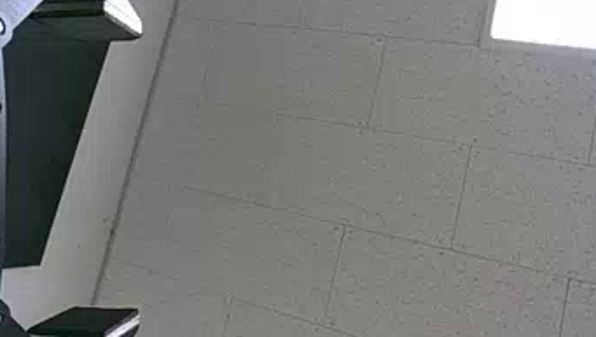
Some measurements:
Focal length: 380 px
Query: How far does the camera sit from the spot at (93,276) in metres?
Result: 1.30
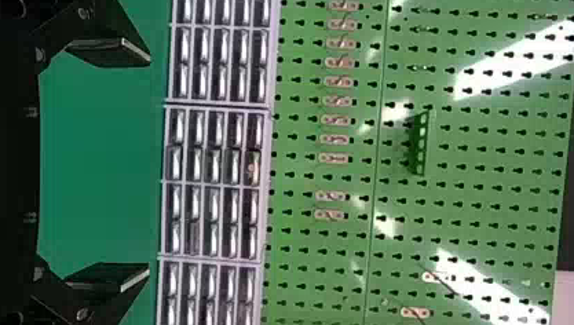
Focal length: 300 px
Query: How far does the camera sit from the spot at (357,181) in metres?
Result: 0.78
